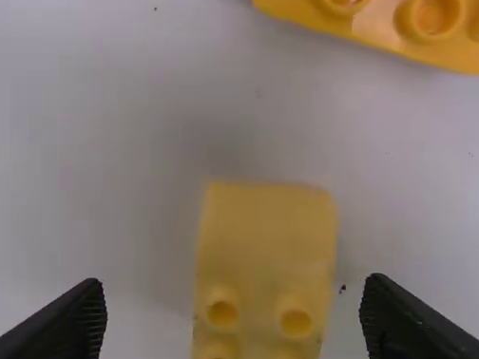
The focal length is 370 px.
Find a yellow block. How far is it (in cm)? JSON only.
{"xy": [263, 265], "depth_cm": 8.4}
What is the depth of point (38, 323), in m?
0.068
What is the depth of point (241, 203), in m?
0.089
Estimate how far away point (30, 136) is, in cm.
10.1
